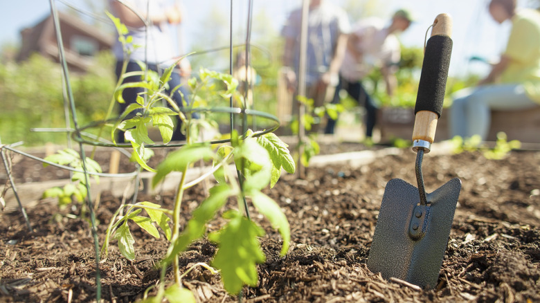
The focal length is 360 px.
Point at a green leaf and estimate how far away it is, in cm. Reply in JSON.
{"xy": [238, 252], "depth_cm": 28.3}
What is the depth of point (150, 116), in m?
0.411
